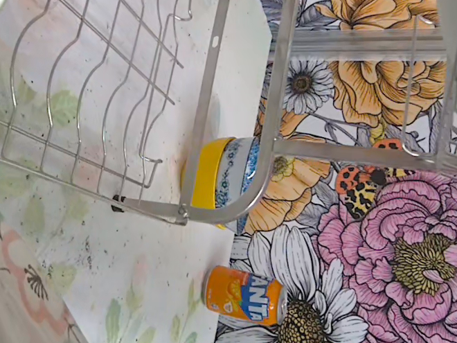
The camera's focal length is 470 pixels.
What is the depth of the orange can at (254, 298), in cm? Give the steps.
Real size ≈ 12.1 cm
Opposite edges: (203, 284), (284, 307)
Size in pixels = √((284 - 203)² + (307 - 284)²) = 84 px
Depth = focal length × real size / size in pixels = 470 × 12.1 / 84 = 67.7 cm
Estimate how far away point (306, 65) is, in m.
0.953
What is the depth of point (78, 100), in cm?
40.7
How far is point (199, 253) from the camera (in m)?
0.681
